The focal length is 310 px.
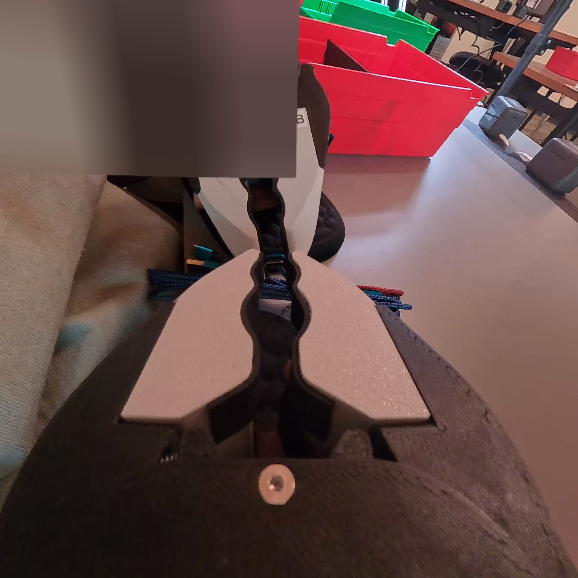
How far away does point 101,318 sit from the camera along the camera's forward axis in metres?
0.165

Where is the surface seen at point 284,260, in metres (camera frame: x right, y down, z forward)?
(-0.002, -0.014, 0.144)

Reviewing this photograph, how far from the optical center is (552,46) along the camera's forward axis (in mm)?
1987

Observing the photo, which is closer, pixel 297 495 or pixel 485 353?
pixel 297 495

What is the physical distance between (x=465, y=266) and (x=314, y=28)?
16.40 inches

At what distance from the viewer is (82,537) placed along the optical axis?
4.5 cm

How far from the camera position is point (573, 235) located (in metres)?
0.443

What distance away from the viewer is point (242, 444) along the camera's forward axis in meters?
0.153

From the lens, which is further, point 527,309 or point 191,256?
point 527,309

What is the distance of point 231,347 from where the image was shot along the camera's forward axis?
0.080 m

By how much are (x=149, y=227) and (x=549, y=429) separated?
328mm

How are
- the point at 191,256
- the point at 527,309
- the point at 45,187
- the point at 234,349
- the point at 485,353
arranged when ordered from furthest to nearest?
the point at 527,309 → the point at 485,353 → the point at 191,256 → the point at 45,187 → the point at 234,349

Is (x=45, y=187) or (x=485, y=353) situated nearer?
(x=45, y=187)

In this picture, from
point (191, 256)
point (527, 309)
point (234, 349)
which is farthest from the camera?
point (527, 309)

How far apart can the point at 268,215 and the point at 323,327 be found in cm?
19.0

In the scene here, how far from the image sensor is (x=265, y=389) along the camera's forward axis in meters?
0.173

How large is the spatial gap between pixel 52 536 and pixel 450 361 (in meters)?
0.255

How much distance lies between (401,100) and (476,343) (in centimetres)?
29.4

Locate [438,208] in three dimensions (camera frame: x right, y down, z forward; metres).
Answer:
(0.188, -0.102, 0.392)

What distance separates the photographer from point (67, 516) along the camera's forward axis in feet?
0.163

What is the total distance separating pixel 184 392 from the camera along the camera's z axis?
0.226 ft

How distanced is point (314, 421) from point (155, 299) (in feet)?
0.515

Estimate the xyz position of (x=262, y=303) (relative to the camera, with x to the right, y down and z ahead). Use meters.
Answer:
(-0.021, 0.011, 0.230)
